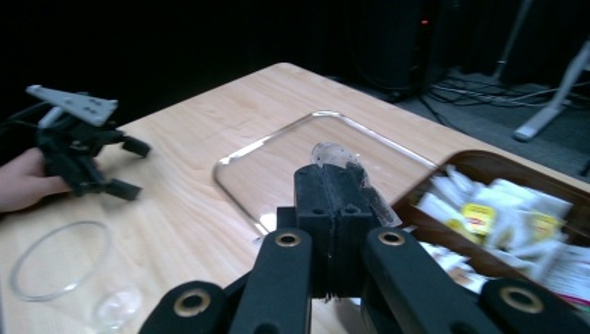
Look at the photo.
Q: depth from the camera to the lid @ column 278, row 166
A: About 44.6 cm.
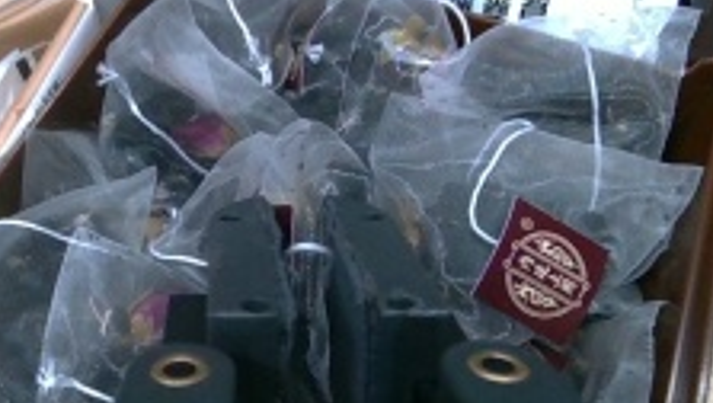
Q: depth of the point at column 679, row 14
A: About 15.8 cm.
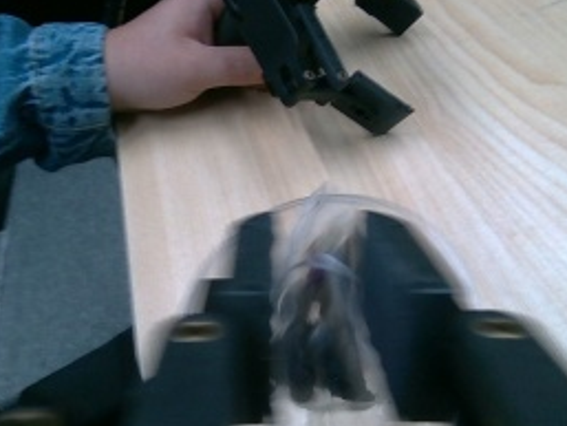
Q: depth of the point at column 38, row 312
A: About 108.1 cm.
